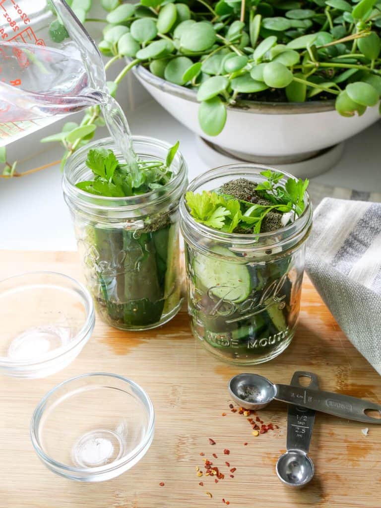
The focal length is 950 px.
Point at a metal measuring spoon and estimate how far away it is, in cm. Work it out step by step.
Location: (297, 440)
Opposite edges: (292, 486), (304, 372)
Size in pixels = √((304 - 292)² + (486 - 372)²) = 115 px
Real size ≈ 7.7 cm
Distance = focal length · real size / size in pixels = 950 · 7.7 / 115 = 63.6 cm
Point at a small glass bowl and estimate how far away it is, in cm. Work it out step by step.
Location: (92, 427)
Opposite edges: (32, 443), (152, 410)
Size in pixels = √((152 - 32)² + (443 - 410)²) = 124 px
Real size ≈ 8.6 cm
Distance = focal length · real size / size in pixels = 950 · 8.6 / 124 = 65.9 cm
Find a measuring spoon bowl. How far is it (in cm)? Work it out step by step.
Location: (251, 390)
Opposite edges: (228, 385), (274, 396)
Size in pixels = √((274 - 228)² + (396 - 385)²) = 47 px
Real size ≈ 3.3 cm
Distance = focal length · real size / size in pixels = 950 · 3.3 / 47 = 66.7 cm
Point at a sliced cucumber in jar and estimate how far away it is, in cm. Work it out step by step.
Location: (223, 276)
Opposite edges: (196, 256), (249, 294)
Size in pixels = √((249 - 196)² + (294 - 256)²) = 65 px
Real size ≈ 4.4 cm
Distance = focal length · real size / size in pixels = 950 · 4.4 / 65 = 64.3 cm
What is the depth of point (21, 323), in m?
0.734
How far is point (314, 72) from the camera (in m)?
0.775
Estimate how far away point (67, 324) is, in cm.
73.3
